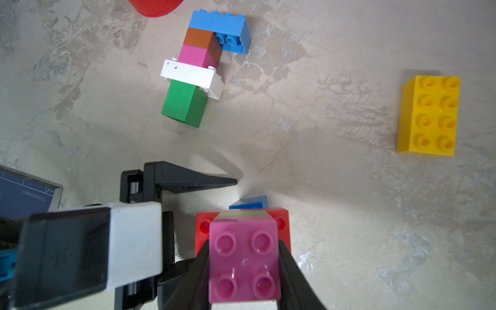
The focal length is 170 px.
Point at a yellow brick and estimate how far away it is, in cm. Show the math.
Location: (429, 115)
Edge pixels: (425, 153), (432, 76)
Apparent size = sqrt((432 - 425)**2 + (153 - 76)**2) = 77 px
Physical size ~ 6.3 cm
Depth = focal length * physical size / apparent size = 170 * 6.3 / 77 = 13.9 cm
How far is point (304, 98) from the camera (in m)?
0.195
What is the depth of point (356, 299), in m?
0.170
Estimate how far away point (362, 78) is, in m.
0.184
